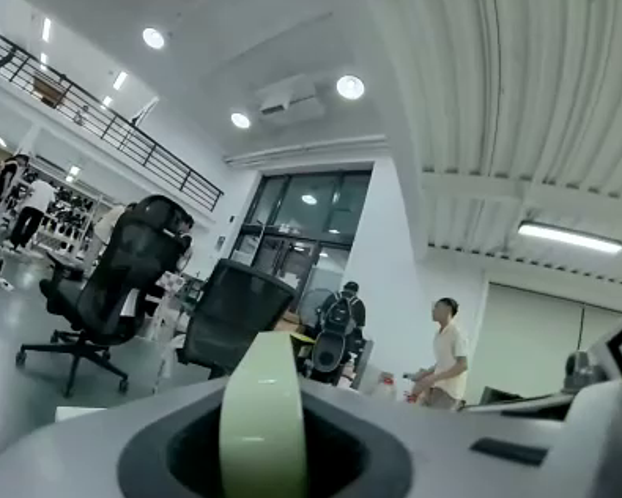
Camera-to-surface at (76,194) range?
About 3.64 m.
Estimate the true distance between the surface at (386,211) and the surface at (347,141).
About 1.90 m.
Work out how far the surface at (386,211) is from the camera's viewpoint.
About 4.61 m.
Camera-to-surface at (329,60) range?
About 4.14 m.
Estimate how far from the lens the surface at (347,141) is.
About 5.20 m.
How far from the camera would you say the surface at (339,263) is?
About 4.99 m.
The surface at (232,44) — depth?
About 3.97 m.
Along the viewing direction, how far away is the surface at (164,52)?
About 3.92 m.
